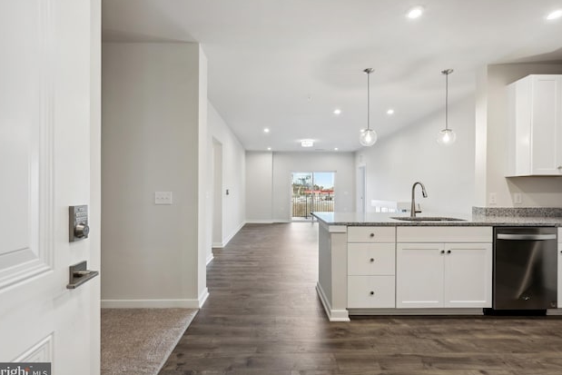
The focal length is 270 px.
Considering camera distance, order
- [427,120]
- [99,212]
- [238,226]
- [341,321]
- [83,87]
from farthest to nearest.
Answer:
[238,226]
[427,120]
[341,321]
[99,212]
[83,87]

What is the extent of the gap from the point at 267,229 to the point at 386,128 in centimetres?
441

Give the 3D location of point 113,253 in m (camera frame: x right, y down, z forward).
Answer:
(-1.71, 0.68, 2.69)

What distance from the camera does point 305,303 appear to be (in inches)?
112

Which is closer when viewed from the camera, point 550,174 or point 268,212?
point 550,174

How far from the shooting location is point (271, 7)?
2178mm

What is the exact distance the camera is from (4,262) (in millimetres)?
579

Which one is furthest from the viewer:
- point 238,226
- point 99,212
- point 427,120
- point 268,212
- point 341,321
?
point 268,212

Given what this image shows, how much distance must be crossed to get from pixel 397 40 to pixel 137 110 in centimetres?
268

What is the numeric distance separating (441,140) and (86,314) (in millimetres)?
3896

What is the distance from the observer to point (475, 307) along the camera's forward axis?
2561 mm

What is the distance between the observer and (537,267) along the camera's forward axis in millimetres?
2546

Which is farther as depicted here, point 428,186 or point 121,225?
point 428,186

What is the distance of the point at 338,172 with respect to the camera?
10.3m

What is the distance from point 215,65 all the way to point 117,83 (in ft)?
3.58

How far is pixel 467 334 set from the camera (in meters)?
2.25

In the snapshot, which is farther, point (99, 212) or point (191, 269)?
point (191, 269)

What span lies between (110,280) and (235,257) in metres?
2.29

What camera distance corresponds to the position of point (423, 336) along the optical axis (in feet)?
7.25

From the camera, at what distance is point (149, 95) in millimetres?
2702

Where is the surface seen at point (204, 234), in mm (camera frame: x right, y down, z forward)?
(-864, 535, 2998)

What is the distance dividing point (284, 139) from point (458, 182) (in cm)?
445

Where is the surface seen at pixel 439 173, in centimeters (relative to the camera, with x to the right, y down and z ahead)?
(306, -26, 516)
